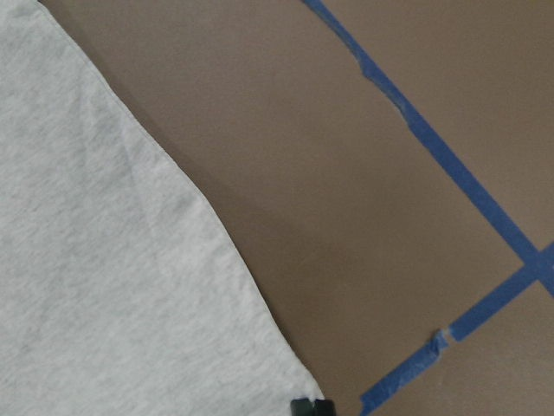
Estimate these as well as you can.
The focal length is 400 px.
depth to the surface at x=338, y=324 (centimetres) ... 22
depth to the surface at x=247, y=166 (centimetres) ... 23
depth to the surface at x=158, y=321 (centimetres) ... 22
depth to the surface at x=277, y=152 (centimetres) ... 23
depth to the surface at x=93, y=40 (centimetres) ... 24
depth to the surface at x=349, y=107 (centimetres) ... 23
